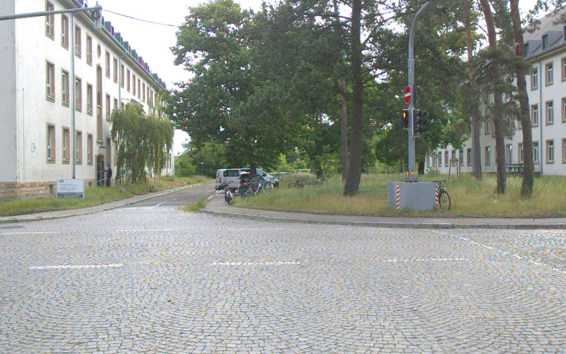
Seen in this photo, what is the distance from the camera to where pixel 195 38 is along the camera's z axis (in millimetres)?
39037

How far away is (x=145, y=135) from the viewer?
166 feet

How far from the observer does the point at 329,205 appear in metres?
22.1

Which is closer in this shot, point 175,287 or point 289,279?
point 175,287

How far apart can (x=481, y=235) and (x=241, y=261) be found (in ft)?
20.7

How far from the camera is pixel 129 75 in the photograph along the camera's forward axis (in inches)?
2360

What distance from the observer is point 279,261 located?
1045 centimetres

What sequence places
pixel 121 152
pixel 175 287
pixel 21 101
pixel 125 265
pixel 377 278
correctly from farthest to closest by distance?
pixel 121 152, pixel 21 101, pixel 125 265, pixel 377 278, pixel 175 287

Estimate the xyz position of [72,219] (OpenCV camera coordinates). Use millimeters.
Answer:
(-7329, 1407, 21258)

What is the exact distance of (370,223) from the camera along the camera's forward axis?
1843 cm

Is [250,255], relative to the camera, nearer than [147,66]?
Yes

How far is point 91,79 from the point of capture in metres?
45.2

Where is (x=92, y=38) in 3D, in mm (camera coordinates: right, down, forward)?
(-14192, -9862, 45330)

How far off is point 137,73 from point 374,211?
4879 centimetres

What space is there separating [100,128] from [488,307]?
4497 centimetres

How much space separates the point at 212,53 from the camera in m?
40.6

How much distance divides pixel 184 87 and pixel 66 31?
26.8ft

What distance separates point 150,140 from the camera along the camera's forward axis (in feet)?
162

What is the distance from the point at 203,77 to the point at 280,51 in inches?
494

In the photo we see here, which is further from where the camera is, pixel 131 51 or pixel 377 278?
pixel 131 51

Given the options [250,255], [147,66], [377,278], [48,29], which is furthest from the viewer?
[147,66]

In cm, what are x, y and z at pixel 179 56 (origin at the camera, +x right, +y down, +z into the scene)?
(-695, -768, 4052)

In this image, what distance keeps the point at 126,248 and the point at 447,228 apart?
8.70 meters
